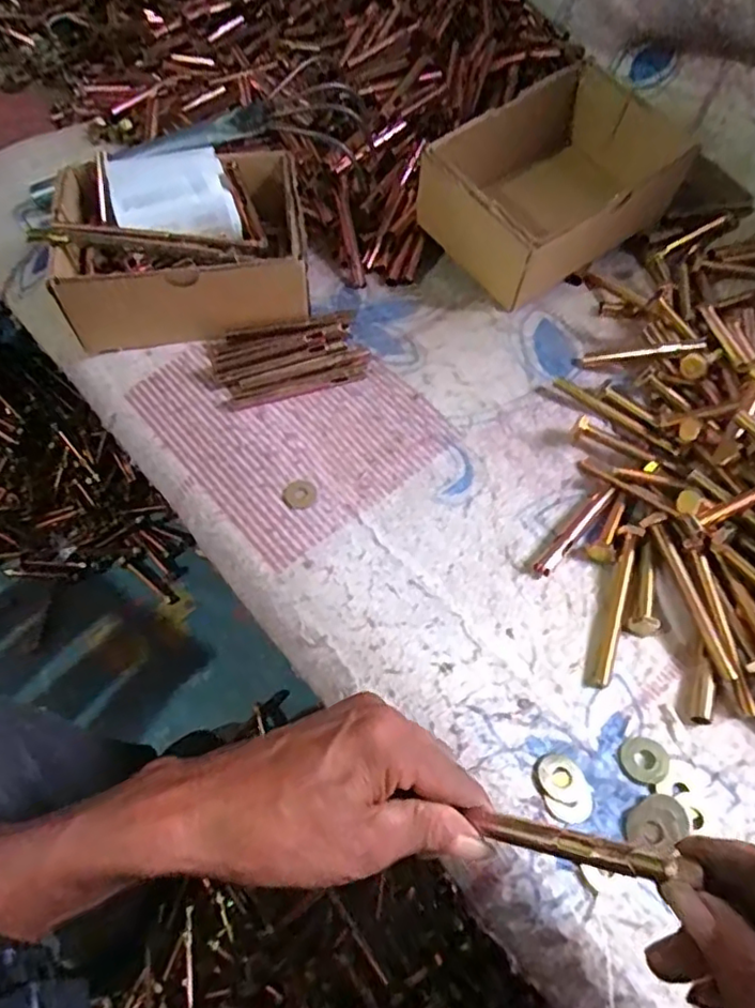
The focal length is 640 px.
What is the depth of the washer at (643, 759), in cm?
34.4
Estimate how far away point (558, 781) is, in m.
0.336
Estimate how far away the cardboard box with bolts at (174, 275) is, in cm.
50.1
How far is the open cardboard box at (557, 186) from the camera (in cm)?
54.0
